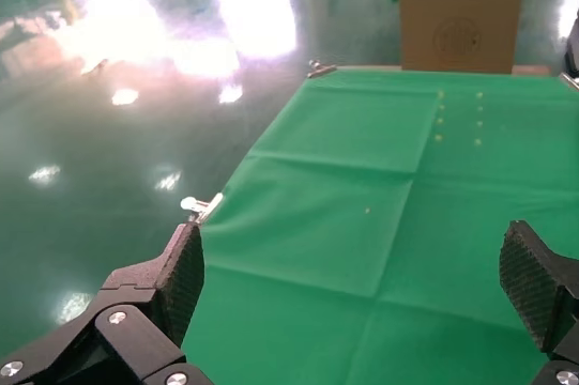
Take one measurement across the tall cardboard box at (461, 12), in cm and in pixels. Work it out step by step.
True size ≈ 34.2 cm
Opposite edges: (400, 12), (519, 12)
Apparent size = 519 − 400 = 119 px
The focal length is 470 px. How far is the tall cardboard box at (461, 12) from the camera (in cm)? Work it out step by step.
Depth = focal length × true size ÷ apparent size = 470 × 34.2 ÷ 119 = 135.1 cm
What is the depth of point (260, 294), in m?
0.620
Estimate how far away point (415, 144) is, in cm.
78.9
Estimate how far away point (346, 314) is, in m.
0.586
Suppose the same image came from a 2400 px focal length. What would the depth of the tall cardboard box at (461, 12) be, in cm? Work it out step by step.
Depth = focal length × true size ÷ apparent size = 2400 × 34.2 ÷ 119 = 689.7 cm
